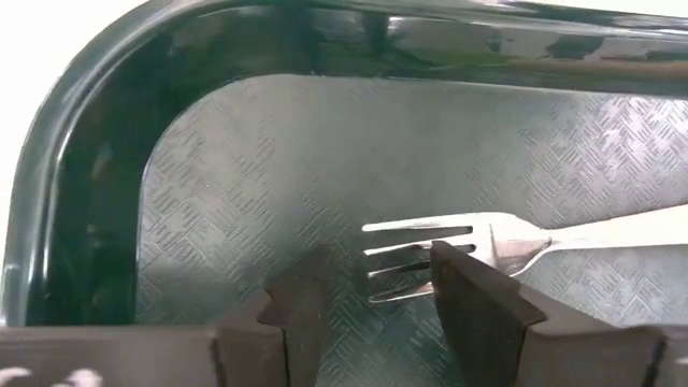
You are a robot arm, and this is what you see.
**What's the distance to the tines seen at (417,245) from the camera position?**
The tines seen at (417,245) sits about 0.117 m away.

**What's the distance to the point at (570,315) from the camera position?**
The point at (570,315) sits about 0.061 m away.

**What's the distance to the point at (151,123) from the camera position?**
The point at (151,123) sits about 0.107 m away.

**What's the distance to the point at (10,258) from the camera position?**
The point at (10,258) sits about 0.084 m away.

